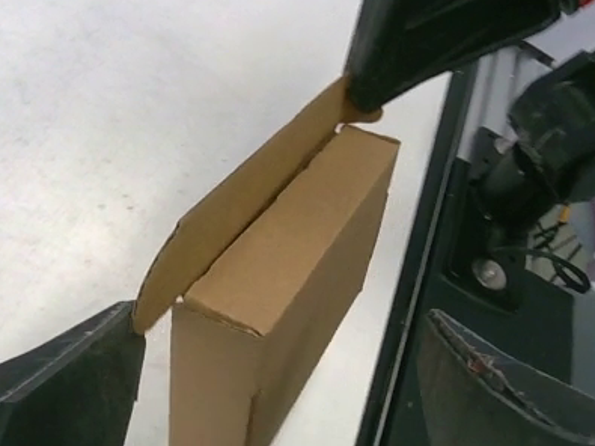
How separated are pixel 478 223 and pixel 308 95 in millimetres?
182

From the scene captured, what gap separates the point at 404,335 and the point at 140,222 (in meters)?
0.20

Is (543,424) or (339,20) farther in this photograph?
(339,20)

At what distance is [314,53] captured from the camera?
561 millimetres

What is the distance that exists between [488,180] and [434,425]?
396 millimetres

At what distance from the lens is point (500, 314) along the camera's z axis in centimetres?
45.3

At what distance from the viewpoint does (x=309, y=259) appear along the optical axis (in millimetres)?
177

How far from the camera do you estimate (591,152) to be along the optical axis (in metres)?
0.40

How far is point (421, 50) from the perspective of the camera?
227 mm

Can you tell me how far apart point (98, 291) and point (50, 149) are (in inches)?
4.25

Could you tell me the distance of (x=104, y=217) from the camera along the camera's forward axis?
37.5 cm

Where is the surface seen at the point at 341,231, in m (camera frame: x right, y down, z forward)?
(0.014, 0.003, 0.194)

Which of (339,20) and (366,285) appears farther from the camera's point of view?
(339,20)

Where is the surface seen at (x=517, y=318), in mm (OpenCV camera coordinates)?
(172, 75, 458)

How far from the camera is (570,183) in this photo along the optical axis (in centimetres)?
41.8

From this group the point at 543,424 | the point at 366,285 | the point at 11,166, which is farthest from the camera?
the point at 366,285

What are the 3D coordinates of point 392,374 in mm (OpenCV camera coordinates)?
(63, 101, 389)

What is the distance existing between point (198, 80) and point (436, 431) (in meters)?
0.40

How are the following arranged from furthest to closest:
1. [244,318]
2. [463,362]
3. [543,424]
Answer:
[244,318] > [463,362] > [543,424]

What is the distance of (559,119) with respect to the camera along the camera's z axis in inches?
16.14

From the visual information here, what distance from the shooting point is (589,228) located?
1.862 feet

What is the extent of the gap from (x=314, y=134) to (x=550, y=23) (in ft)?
0.31

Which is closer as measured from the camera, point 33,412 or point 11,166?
point 33,412
